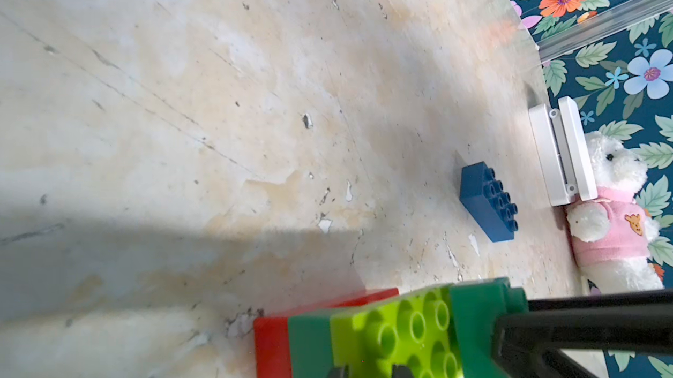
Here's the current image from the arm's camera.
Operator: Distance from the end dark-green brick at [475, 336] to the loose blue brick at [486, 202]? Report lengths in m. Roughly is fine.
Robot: It's about 0.15m.
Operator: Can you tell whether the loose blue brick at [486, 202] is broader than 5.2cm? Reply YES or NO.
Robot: NO
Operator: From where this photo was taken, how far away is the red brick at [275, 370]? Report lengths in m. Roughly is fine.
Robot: 0.11m from the camera.
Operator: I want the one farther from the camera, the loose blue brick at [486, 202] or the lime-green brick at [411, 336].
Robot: the loose blue brick
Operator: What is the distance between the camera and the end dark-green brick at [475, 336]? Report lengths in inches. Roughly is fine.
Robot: The end dark-green brick at [475, 336] sits about 5in away.
